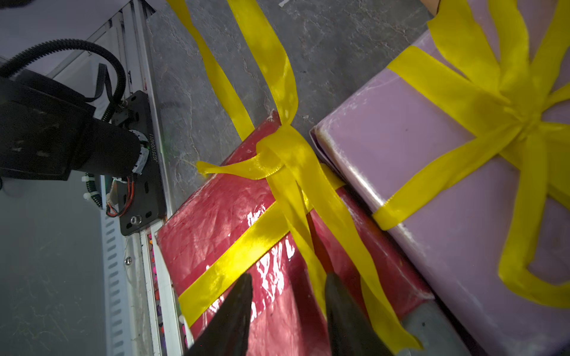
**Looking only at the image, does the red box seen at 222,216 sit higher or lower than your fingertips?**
higher

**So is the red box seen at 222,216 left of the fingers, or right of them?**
left

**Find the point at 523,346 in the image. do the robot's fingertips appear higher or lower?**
higher

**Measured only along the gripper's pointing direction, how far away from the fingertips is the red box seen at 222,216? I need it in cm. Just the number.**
4.9

